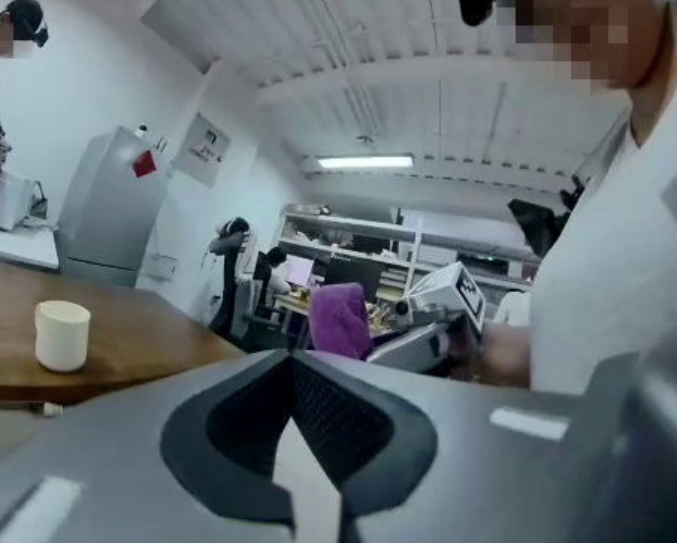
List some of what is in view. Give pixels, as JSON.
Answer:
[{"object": "mug", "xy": [62, 337]}]

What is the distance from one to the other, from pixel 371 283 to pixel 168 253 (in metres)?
2.16

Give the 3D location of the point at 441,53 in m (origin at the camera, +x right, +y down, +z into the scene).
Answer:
(1.025, -1.821, 1.424)

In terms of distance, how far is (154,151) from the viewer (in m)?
1.06

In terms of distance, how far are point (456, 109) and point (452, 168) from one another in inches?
45.47

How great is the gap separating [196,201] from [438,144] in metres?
3.07

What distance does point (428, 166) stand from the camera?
3238mm

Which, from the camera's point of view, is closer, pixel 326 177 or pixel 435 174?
pixel 435 174

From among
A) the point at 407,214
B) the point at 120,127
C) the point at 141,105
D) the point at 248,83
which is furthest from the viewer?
the point at 407,214

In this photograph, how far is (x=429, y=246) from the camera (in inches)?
127.03

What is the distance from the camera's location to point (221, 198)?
7.113 ft

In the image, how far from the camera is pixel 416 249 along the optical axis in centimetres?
280.4

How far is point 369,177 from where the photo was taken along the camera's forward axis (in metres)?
3.87

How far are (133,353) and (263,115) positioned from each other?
3255 millimetres

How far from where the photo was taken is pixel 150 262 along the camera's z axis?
5.145ft

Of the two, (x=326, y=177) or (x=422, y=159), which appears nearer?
(x=422, y=159)

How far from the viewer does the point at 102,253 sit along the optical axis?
92.6 centimetres

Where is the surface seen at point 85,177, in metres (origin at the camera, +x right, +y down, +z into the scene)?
(-1.540, -0.552, 0.769)
